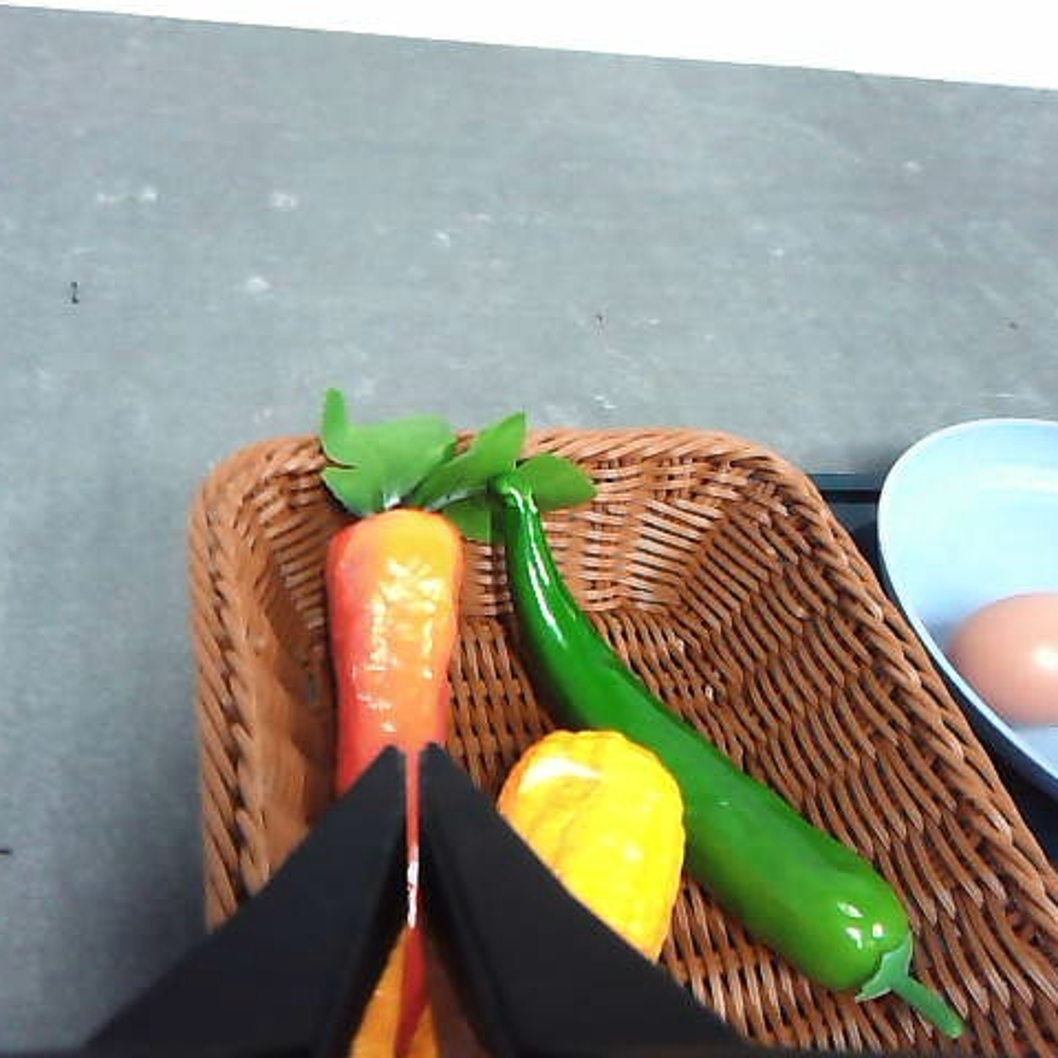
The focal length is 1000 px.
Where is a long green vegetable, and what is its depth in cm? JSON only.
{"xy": [693, 790], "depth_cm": 27.1}
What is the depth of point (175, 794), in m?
0.291
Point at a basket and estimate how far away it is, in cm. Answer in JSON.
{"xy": [256, 686], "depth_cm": 24.3}
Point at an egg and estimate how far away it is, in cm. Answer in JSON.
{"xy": [1037, 657], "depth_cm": 33.0}
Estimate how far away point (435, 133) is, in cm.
58.0
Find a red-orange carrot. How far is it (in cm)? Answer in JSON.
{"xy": [391, 638], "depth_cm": 26.1}
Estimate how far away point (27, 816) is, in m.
0.280
